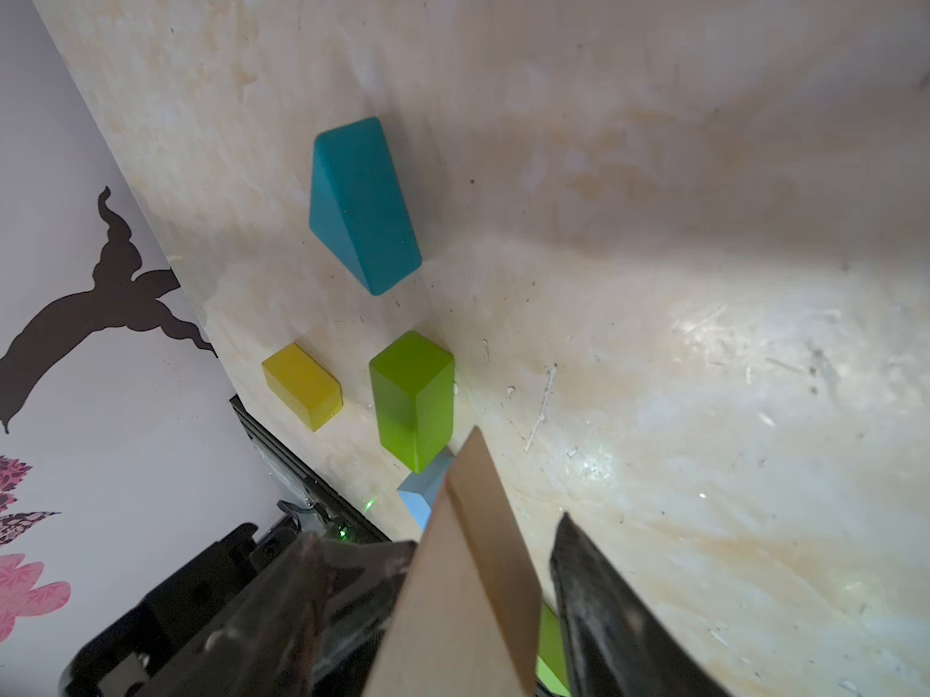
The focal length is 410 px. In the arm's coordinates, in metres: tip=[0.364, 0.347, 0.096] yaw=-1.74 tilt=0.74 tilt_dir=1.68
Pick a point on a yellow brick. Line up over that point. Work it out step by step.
Yellow brick: at (301, 385)
Going straight down, the gripper lands at: (593, 362)
Gap right in the image ≈ -0.191 m
Gap up in the image ≈ -0.125 m
Image right, in the arm's axes = (cos(yaw), sin(yaw)) = (cos(-1.74), sin(-1.74)) = (-0.168, -0.986)
Image up, in the arm's axes = (-sin(yaw), cos(yaw)) = (0.986, -0.168)
Move = gap right × image right + gap up × image up = -0.191 × (-0.168, -0.986) + (-0.125) × (0.986, -0.168) = (-0.091, 0.209) m
Goal = tip + move = (0.364, 0.347) + (-0.091, 0.209) = (0.273, 0.556) m
Distance to move = √((-0.091)² + 0.209²) = 0.228 m
Lined up to begin with (within 0.02 m)? 0.228 ≥ 0.02, so no
